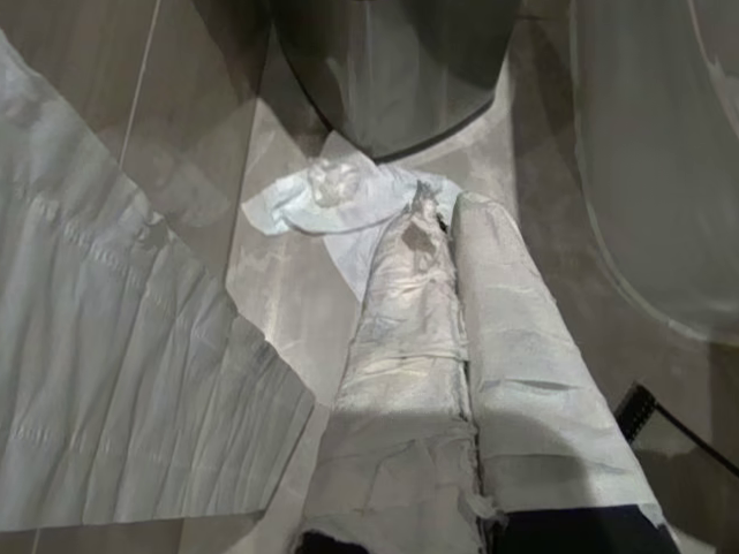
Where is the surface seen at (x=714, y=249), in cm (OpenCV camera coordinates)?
(27.9, -2.3, 60.6)

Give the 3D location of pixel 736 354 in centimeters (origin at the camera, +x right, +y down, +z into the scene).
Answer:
(34.8, 7.3, 71.2)

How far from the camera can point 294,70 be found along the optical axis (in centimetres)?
75.0

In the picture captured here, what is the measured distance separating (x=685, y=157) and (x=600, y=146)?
6.08 inches

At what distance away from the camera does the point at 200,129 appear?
607 millimetres

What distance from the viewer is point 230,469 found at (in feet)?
1.419

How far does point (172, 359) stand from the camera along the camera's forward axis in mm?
297

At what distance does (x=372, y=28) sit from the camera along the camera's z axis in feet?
1.754

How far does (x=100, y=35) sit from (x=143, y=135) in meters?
0.085

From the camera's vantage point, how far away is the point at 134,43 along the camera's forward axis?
18.33 inches

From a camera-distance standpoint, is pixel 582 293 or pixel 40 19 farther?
pixel 582 293

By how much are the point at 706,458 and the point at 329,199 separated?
430mm

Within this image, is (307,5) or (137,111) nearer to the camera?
(137,111)

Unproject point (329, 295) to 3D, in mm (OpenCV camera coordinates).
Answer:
(-41, 17, 727)

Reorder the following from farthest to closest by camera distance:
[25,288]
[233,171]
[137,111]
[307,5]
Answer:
1. [233,171]
2. [307,5]
3. [137,111]
4. [25,288]

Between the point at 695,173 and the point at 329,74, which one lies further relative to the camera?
the point at 329,74

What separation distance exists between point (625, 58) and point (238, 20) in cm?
35.2

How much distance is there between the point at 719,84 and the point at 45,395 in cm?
34.1

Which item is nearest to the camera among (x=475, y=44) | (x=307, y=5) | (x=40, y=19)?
(x=40, y=19)

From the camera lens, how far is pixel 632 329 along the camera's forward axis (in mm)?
719

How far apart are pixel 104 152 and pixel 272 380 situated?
0.986ft

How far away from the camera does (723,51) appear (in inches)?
14.30

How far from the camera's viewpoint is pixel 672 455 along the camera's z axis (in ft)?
2.247
